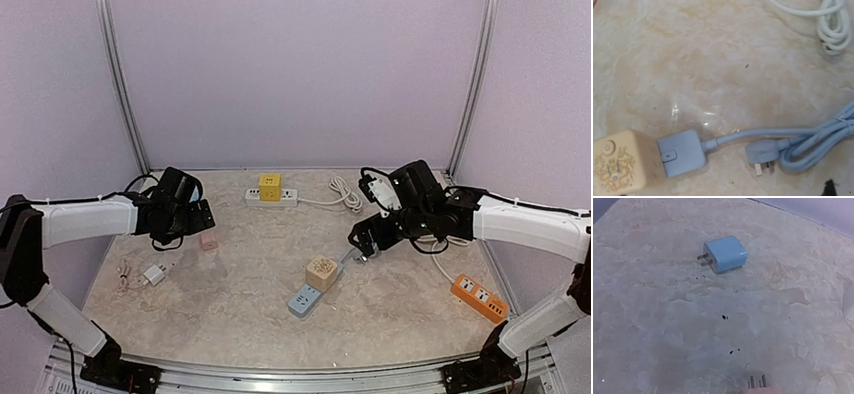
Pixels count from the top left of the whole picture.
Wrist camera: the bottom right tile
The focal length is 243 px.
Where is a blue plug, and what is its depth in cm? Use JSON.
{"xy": [725, 254], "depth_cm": 29.0}
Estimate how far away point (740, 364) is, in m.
0.26
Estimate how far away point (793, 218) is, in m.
0.40
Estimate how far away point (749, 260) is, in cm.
32.8
